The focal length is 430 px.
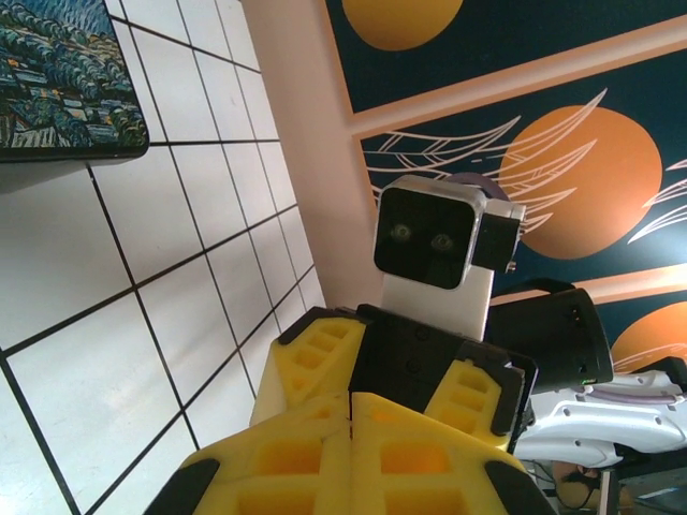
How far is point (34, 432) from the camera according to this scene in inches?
8.37

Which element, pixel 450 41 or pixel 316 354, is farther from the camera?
pixel 450 41

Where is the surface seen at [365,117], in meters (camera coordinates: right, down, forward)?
(0.038, -0.227, 0.675)

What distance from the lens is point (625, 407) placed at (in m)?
0.352

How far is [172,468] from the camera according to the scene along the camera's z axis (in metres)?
0.297

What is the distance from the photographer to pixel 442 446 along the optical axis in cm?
6.9

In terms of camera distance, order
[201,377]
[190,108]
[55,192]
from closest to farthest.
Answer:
[55,192]
[201,377]
[190,108]

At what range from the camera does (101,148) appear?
178 millimetres

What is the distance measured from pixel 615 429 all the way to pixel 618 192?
1.412 ft

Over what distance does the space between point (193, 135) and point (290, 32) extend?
33.3 cm

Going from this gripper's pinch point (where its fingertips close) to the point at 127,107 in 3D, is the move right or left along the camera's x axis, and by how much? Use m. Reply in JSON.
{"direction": "left", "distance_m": 0.102}

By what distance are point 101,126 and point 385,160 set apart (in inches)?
21.61

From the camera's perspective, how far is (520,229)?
0.565 ft

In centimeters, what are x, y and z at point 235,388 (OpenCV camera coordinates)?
(-9.9, 12.0, 39.6)

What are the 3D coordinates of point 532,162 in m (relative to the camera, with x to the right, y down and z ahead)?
(0.296, -0.151, 0.652)

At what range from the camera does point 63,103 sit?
0.163 m

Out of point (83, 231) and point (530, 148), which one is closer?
point (83, 231)

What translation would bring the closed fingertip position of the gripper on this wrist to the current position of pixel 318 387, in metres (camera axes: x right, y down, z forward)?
(-0.009, 0.008, 0.046)

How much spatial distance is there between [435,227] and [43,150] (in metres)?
0.148

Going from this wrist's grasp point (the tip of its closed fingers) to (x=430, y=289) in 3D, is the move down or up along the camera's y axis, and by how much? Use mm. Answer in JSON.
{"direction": "up", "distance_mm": 21}

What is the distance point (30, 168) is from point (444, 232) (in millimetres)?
161

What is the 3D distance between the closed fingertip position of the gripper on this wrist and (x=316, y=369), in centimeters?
5.3

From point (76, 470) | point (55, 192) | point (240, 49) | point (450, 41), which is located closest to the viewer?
point (76, 470)

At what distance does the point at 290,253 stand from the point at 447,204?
1.478 feet

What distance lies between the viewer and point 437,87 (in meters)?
0.646

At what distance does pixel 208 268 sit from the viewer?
1.291 feet
